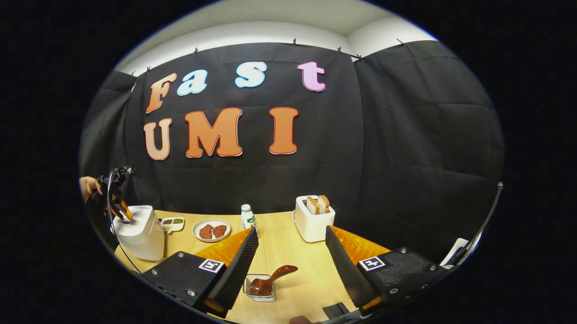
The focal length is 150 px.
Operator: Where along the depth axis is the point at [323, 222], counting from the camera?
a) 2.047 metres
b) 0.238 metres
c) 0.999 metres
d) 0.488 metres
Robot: d)
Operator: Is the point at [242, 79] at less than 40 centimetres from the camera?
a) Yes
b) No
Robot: b)
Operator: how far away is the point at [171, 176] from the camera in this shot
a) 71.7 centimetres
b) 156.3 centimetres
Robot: a)
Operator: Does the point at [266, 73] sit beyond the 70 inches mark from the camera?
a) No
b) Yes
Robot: a)
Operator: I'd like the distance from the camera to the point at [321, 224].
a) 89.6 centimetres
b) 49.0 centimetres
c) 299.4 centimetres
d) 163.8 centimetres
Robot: b)
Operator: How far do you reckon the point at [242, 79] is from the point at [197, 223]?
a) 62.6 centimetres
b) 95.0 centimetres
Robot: b)
